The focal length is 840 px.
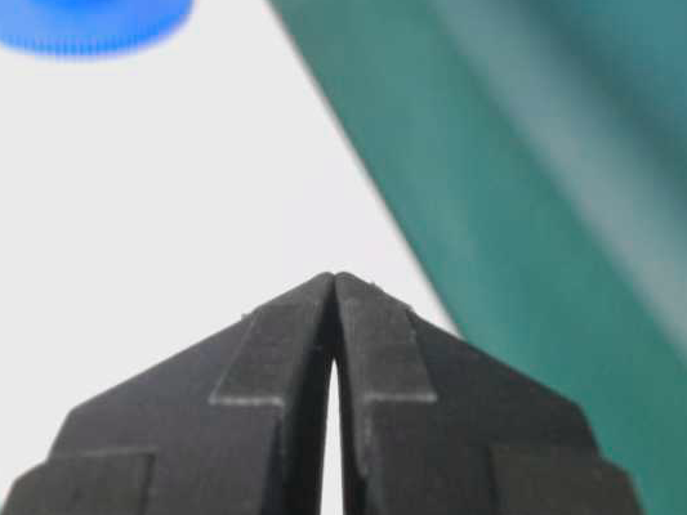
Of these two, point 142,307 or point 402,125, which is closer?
point 142,307

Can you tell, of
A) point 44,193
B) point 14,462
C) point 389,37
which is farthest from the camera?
point 389,37

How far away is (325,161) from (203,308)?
120 millimetres

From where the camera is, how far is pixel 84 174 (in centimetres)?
47.0

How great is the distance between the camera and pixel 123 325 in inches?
16.29

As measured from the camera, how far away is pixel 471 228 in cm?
46.0

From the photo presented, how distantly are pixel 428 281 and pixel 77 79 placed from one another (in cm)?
25.0

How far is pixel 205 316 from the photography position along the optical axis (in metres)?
0.419

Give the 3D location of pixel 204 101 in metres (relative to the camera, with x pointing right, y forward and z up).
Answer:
(-0.084, 0.508, 0.095)

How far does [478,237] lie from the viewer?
0.456 meters

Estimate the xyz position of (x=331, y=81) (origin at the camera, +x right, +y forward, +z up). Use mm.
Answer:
(-7, 522, 109)

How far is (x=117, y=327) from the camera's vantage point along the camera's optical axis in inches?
16.24

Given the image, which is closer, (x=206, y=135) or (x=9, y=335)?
(x=9, y=335)

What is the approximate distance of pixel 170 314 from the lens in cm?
41.9

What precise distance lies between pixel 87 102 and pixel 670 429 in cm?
37.0

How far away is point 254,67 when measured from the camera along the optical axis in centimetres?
52.7

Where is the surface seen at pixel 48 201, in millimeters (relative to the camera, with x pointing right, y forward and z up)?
(-161, 457, 31)

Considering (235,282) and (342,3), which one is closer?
(235,282)

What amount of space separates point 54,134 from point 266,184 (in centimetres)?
12.8

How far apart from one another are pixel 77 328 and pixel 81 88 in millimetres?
171

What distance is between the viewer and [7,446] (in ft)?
1.223

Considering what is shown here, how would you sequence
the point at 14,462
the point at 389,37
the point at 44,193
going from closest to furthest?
the point at 14,462, the point at 44,193, the point at 389,37

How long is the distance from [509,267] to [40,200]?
0.257 meters
